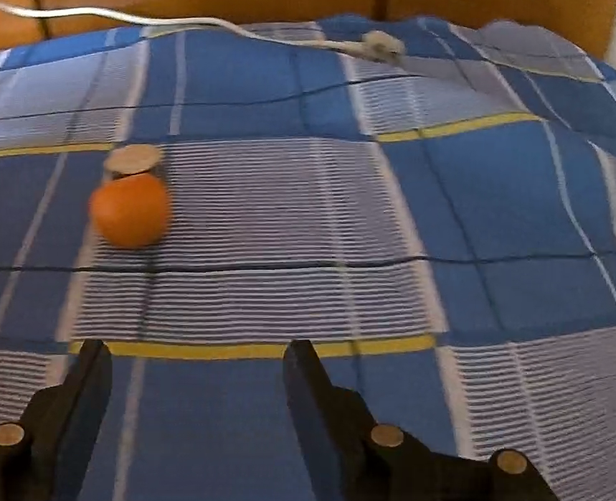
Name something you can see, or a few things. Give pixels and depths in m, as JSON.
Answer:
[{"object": "loose orange", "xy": [131, 210], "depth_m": 0.198}]

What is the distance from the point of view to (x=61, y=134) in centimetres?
27.8

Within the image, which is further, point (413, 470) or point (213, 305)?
point (213, 305)

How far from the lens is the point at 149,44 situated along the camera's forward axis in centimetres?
35.3

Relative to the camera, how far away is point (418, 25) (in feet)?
1.473

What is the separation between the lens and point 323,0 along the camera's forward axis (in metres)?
0.436

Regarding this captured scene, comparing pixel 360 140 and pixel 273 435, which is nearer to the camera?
pixel 273 435

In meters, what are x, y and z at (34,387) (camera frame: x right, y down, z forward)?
(-0.115, 0.062, 0.157)

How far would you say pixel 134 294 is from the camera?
0.649ft

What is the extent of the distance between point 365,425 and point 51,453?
0.200 ft

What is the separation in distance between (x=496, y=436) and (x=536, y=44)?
1.544ft

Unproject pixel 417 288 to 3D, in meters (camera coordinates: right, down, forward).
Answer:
(0.055, 0.019, 0.215)

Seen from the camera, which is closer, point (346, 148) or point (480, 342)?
point (480, 342)

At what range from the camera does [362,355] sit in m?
0.189

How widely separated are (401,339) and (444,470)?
11.9cm

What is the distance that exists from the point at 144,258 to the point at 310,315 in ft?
0.292

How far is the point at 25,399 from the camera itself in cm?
15.2

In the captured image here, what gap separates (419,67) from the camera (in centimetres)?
37.7
